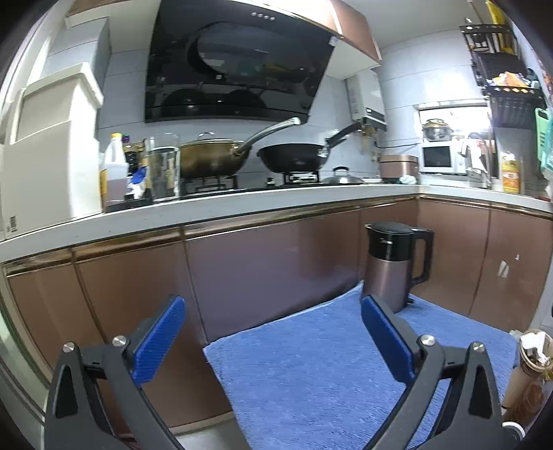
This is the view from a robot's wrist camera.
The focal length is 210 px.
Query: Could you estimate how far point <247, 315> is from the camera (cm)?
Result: 51.4 centimeters.
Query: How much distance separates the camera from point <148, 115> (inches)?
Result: 27.5 inches.
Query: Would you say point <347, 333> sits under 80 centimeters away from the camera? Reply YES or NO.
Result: YES.
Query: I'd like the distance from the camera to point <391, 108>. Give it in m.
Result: 1.391 meters.
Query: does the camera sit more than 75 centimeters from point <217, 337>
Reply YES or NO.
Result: NO.
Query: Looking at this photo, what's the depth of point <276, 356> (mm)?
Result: 407 millimeters.
